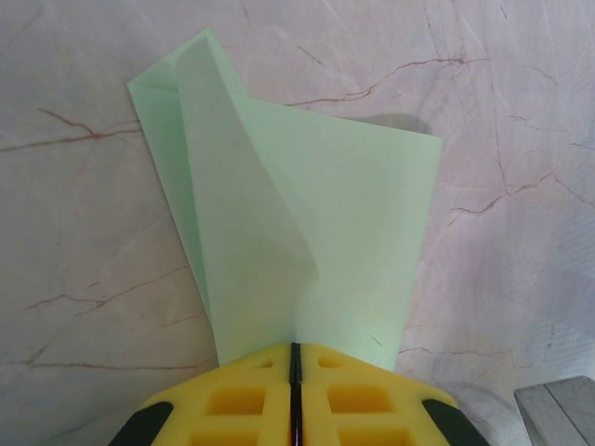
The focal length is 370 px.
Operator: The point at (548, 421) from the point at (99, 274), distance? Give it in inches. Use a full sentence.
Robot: From the point at (548, 421) to the point at (99, 274) it is 4.9 inches.
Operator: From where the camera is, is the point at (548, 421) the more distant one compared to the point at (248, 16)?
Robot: yep
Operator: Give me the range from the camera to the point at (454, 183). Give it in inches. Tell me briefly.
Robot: The depth at the point at (454, 183) is 4.5 inches.
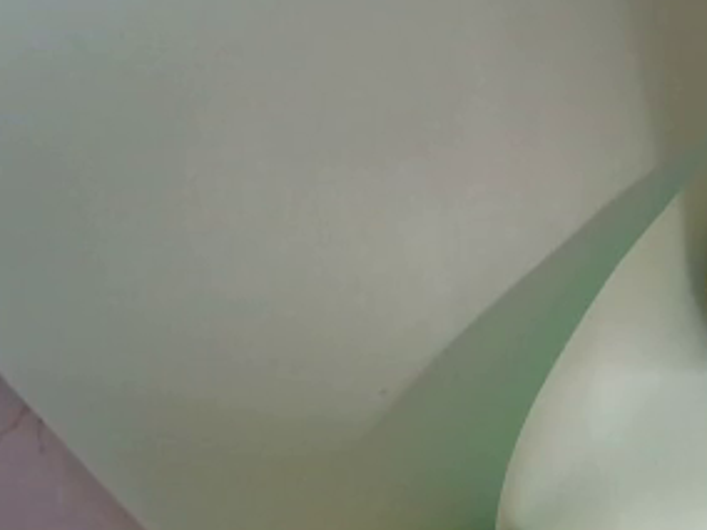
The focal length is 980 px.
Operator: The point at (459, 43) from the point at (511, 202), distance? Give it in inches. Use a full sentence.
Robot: From the point at (459, 43) to the point at (511, 202) it is 0.6 inches.
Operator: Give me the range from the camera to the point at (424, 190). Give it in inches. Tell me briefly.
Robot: The depth at the point at (424, 190) is 3.4 inches.
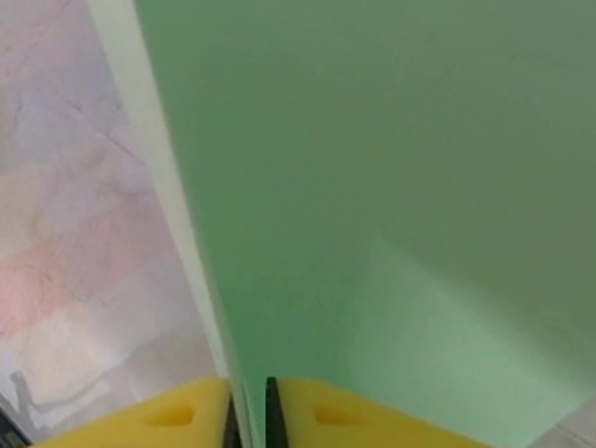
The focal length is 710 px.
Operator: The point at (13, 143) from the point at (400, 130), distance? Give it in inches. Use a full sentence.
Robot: From the point at (13, 143) to the point at (400, 130) it is 7.6 inches.
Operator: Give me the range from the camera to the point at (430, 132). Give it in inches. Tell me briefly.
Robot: The depth at the point at (430, 132) is 3.4 inches.
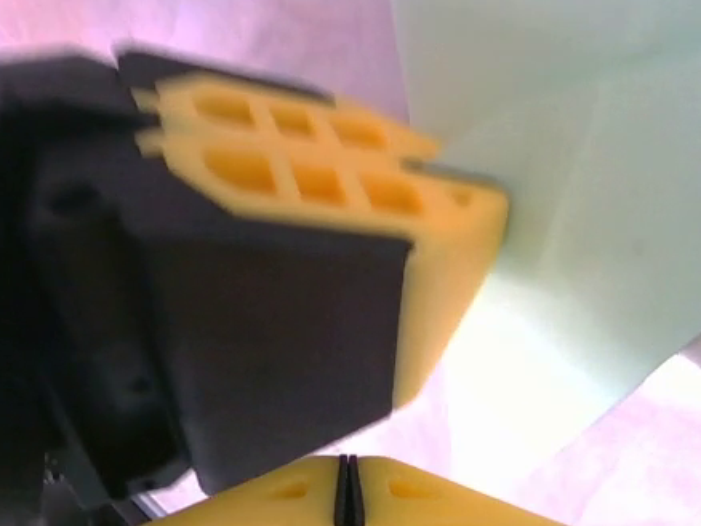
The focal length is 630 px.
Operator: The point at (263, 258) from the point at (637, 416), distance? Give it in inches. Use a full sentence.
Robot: From the point at (263, 258) to the point at (637, 416) it is 2.9 inches.
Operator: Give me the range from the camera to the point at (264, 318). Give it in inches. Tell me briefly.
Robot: The depth at the point at (264, 318) is 3.2 inches.
